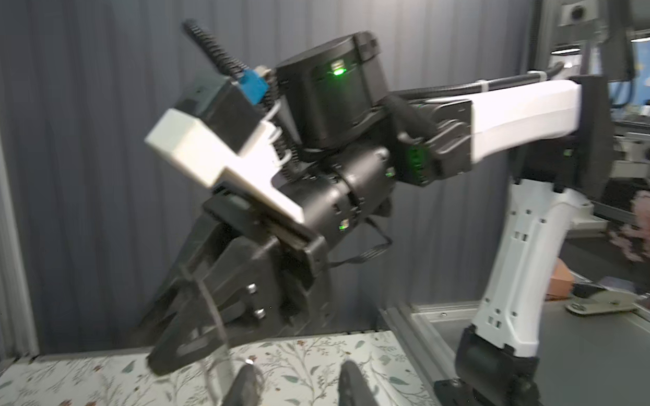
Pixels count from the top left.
(1) What's the depth of the surface at (430, 13) in this frame?
(A) 0.17 metres
(B) 0.34 metres
(C) 1.31 metres
(D) 0.66 metres
Solution: D
(2) Which lies at a shorter distance from the camera: the surface at (513, 398) or the surface at (244, 305)?
(A) the surface at (513, 398)
(B) the surface at (244, 305)
Solution: B
(3) How far off is the surface at (430, 13) from the surface at (554, 371)?
(A) 0.45 metres
(B) 0.63 metres
Solution: B
(4) Say whether the surface at (447, 328) is located less than 1 metre from the camera that shot this.
(A) No
(B) Yes
Solution: B
(5) Find the distance between the surface at (496, 0) and the camera.
(A) 1.06 metres
(B) 0.44 metres
(C) 0.28 metres
(D) 0.68 metres
Solution: D
(6) I want to know how far the surface at (34, 287) is from the camera.
(A) 0.36 metres
(B) 0.64 metres
Solution: B
(7) Estimate how far from the lens the surface at (554, 371) is.
(A) 0.31 metres
(B) 0.66 metres
Solution: B
